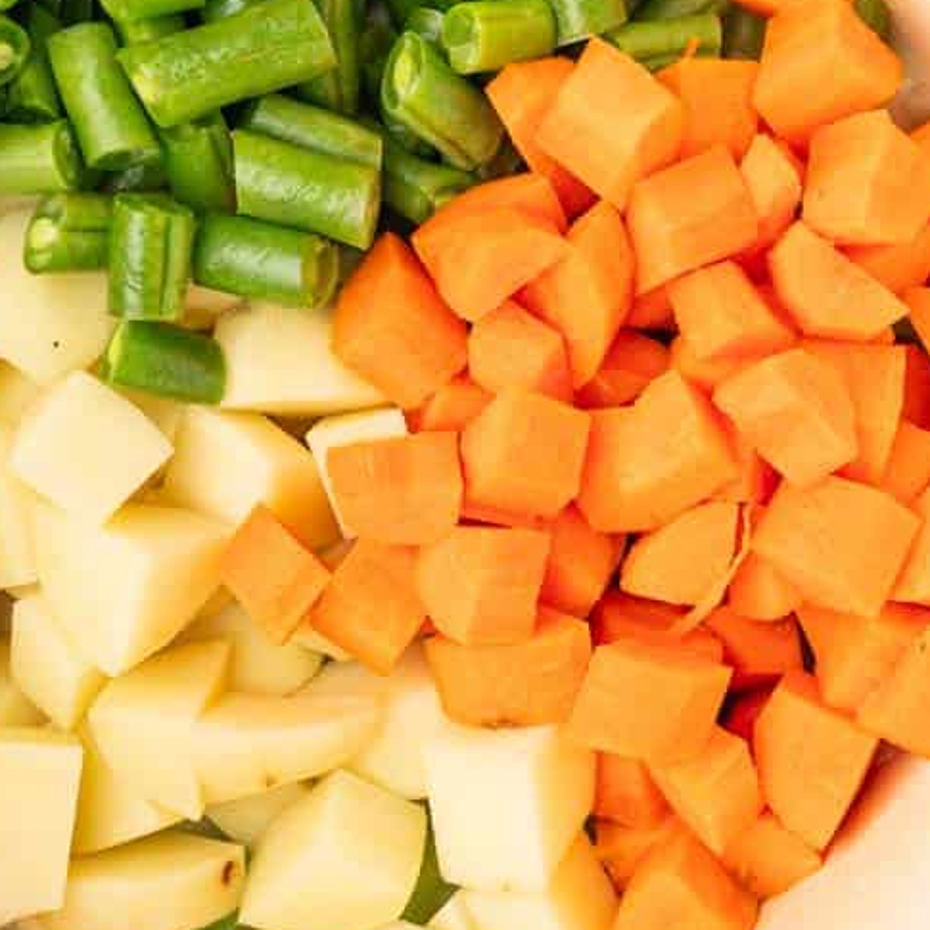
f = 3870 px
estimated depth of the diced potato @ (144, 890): 55.7 centimetres.
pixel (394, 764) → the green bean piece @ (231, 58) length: 10.6 centimetres.
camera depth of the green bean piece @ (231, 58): 54.5 centimetres.
